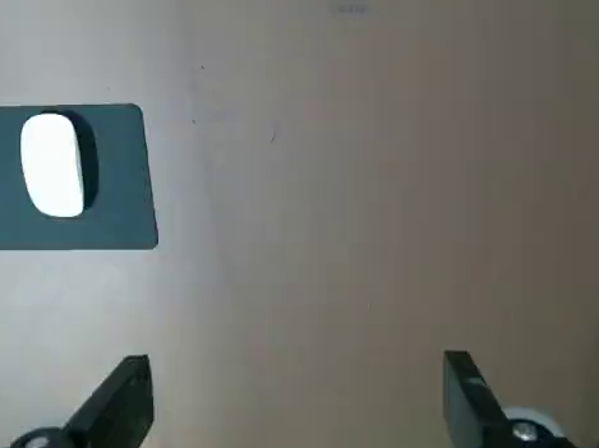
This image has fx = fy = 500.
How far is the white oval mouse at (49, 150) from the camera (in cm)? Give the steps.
Physical size ≈ 11.1 cm
Opposite edges: (45, 113), (57, 216)
Size in the image = √((57 - 45)² + (216 - 113)²) = 104 px
Distance = focal length · physical size / size in the image = 500 · 11.1 / 104 = 53.4 cm
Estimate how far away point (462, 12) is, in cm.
48.4
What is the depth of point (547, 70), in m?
0.495
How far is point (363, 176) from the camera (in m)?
0.530
